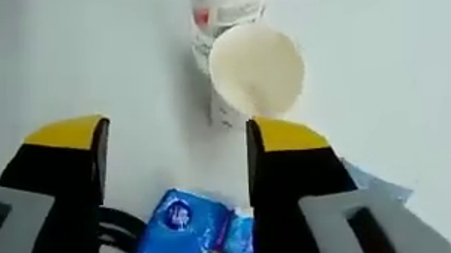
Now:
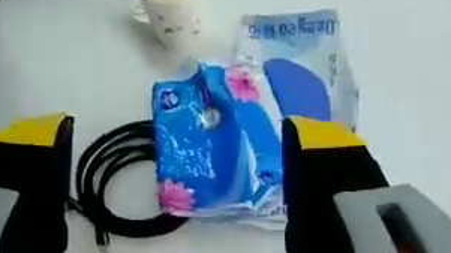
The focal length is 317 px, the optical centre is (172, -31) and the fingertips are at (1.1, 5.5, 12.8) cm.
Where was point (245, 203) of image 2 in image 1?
out of view
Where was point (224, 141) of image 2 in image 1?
out of view
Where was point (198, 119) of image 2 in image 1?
out of view
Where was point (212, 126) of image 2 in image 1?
out of view
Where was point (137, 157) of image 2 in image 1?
[110, 242]
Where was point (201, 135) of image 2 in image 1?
out of view
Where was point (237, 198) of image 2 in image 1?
out of view
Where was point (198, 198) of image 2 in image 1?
out of view
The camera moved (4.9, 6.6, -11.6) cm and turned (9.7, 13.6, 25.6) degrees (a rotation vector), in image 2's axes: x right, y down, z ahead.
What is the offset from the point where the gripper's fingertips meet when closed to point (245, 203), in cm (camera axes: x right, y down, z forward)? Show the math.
In image 1: out of view, so can't triangulate
Estimated depth ~ 15.1 cm
Right of the camera ~ 4.4 cm
Down from the camera ~ 14.3 cm
Offset = (right, down, depth) - fingertips = (4.4, 14.3, 15.1) - (1.1, 5.5, 12.8) = (3.3, 8.8, 2.3) cm
Between the fingers? no
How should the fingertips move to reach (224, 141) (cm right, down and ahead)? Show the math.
In image 1: out of view, so can't triangulate
Estimated depth ~ 21.1 cm
Right of the camera ~ 3.9 cm
Down from the camera ~ 12.9 cm
Offset = (right, down, depth) - fingertips = (3.9, 12.9, 21.1) - (1.1, 5.5, 12.8) = (2.8, 7.4, 8.3) cm
Between the fingers? no
